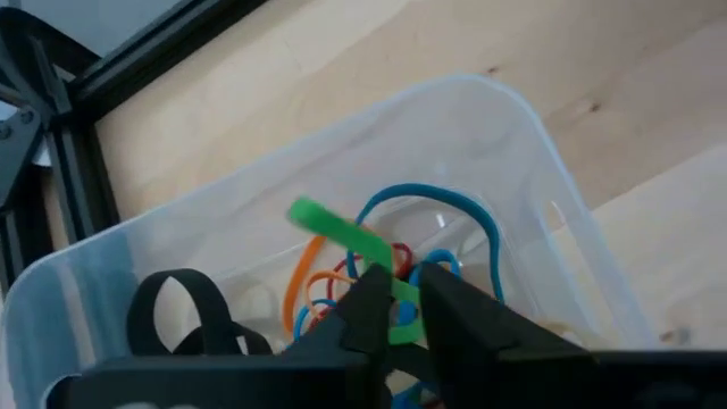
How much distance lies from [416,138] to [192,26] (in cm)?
16.7

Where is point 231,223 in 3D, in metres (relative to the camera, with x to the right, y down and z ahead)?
(-0.079, 0.009, 0.215)

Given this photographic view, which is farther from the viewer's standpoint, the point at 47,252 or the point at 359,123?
the point at 47,252

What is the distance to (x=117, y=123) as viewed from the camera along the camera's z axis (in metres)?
0.256

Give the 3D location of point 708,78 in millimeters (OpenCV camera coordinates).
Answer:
(155, -59, 165)

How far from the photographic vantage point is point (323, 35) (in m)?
0.227

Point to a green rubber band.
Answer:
(342,232)

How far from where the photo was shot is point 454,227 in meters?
0.181

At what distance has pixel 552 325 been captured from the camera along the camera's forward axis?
0.515 feet

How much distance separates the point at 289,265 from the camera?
200 millimetres

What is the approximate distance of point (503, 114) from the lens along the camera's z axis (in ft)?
0.612

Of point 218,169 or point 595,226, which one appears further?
point 218,169

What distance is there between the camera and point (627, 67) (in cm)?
17.5

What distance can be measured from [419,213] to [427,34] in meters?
0.103

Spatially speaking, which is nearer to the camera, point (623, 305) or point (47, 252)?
point (623, 305)

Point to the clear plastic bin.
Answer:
(534, 193)

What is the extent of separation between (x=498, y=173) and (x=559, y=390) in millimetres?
151

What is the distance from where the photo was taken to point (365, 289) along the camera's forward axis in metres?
0.084
